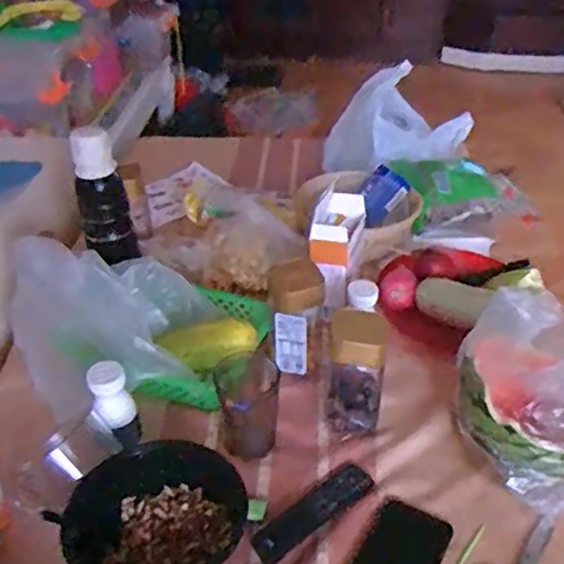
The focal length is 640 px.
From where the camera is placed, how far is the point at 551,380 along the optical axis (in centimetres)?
61.5

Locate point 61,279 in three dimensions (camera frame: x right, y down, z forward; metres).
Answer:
(-0.279, -0.002, 0.825)

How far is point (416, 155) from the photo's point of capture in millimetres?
1242

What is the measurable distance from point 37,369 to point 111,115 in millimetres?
932

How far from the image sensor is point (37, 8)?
1484 millimetres

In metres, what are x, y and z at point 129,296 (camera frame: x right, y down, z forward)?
(-0.194, 0.019, 0.823)

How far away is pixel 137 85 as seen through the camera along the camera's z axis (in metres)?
1.78

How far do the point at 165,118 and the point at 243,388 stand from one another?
4.781 ft

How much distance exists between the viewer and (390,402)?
2.574ft

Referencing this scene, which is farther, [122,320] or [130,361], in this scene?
[122,320]

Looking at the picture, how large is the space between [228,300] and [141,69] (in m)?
1.13

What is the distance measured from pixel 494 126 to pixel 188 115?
1187mm

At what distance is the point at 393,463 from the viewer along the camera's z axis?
0.71 metres

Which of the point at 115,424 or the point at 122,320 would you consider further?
the point at 122,320

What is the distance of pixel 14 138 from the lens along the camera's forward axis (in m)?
1.21

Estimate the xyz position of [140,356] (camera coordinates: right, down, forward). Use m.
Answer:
(-0.163, 0.087, 0.743)

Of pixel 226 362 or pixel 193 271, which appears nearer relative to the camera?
pixel 226 362

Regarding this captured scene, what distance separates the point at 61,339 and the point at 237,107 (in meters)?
1.53

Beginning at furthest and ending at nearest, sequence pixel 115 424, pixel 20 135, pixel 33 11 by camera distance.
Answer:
pixel 33 11 > pixel 20 135 > pixel 115 424

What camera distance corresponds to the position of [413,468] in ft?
2.32

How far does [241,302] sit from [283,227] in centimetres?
20.0

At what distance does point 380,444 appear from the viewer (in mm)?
735

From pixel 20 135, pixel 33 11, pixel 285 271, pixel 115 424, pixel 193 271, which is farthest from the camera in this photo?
pixel 33 11
